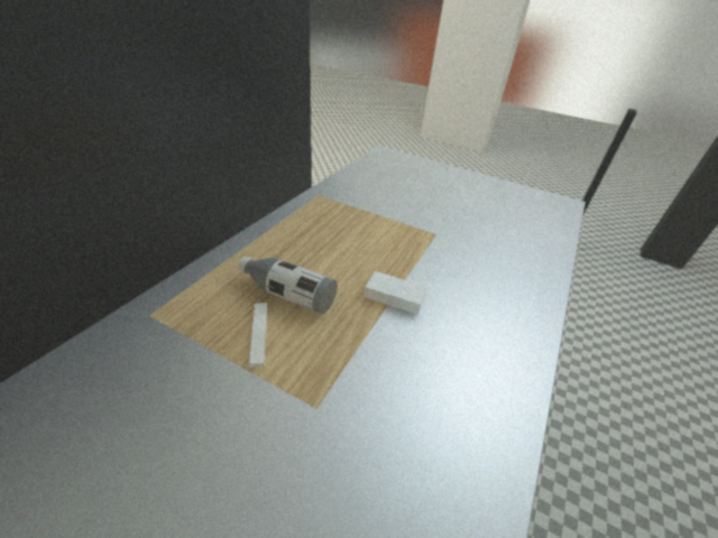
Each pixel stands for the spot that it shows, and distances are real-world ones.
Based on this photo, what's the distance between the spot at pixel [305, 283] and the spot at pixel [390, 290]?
~6.3 inches.
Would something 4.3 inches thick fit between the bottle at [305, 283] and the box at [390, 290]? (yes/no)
No.
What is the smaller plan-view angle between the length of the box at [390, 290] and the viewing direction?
~71°.
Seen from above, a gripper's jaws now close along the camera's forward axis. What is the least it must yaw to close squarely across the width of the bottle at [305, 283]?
~25°.
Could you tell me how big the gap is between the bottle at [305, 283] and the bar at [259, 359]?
~0.8 inches.
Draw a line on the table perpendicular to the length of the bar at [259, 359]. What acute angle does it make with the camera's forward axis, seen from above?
~81°.
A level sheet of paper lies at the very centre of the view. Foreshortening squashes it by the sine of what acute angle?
~39°.
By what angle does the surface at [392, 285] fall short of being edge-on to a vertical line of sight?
~90°.
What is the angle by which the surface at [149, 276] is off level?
~90°.
